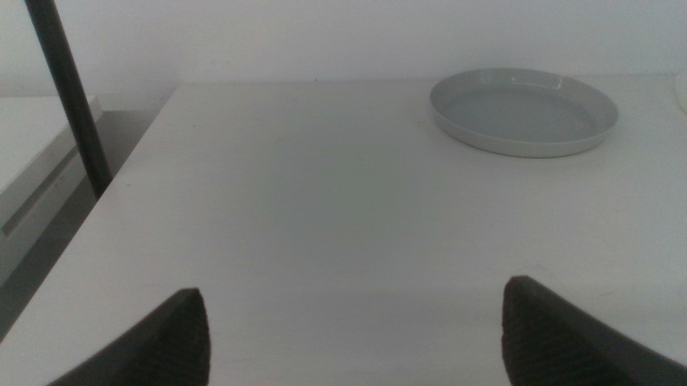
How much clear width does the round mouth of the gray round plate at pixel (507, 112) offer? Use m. 0.182
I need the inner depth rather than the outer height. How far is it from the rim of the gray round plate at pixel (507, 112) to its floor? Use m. 0.018
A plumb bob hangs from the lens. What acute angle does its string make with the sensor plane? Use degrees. 34
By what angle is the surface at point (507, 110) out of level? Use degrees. 1
